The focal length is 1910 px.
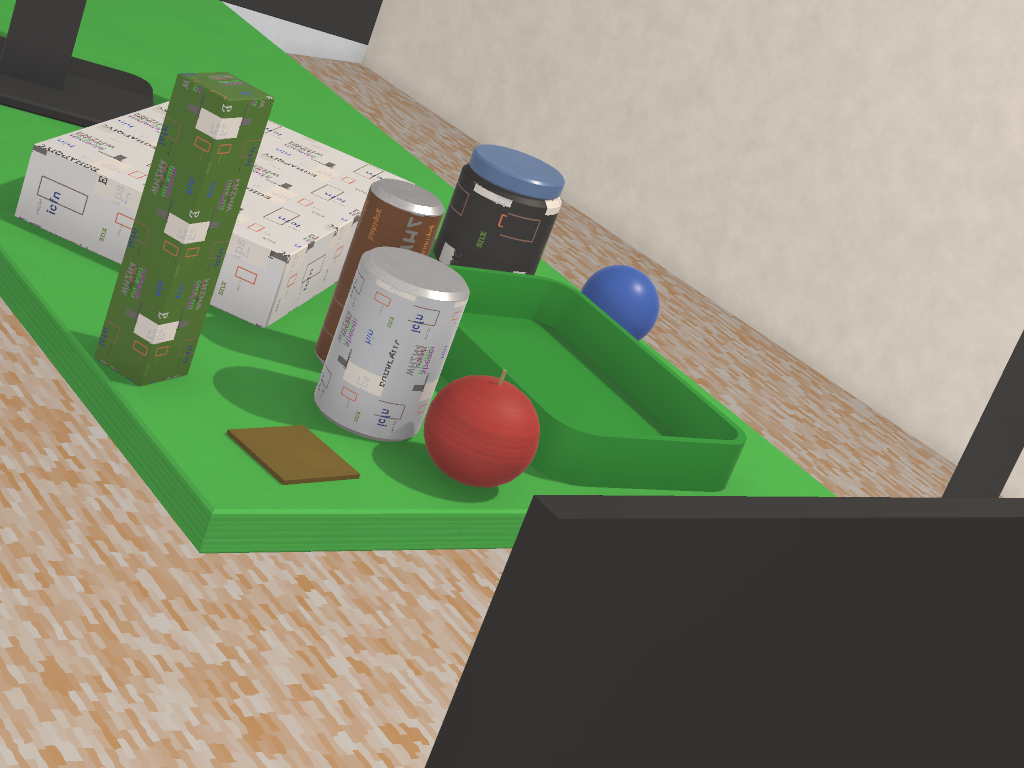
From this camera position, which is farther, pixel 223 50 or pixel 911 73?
pixel 911 73

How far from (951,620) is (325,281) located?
1.929 ft

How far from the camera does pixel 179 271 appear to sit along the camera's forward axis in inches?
46.06

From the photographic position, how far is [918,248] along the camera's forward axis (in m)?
4.335

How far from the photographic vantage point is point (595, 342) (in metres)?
1.519

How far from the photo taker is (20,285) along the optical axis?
1290mm

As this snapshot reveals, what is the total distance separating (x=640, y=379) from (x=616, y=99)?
3593mm

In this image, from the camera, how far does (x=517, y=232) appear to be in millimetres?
1574

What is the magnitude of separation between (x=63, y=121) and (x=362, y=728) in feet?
3.666

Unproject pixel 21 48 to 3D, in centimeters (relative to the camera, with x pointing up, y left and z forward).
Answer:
(28.5, 41.7, 162.6)

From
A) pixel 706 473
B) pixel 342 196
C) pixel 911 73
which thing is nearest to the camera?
pixel 706 473

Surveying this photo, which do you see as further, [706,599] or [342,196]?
[342,196]

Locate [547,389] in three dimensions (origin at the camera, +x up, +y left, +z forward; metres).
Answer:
(-0.004, -0.027, 1.428)

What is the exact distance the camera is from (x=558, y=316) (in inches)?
61.20

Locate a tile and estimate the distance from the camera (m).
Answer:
(293, 454), 1.177 m

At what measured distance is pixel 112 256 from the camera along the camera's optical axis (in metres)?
1.365

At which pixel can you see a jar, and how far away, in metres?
(500, 212), 1.565 metres

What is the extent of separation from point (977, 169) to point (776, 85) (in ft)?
1.983

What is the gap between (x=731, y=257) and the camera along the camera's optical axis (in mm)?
4719
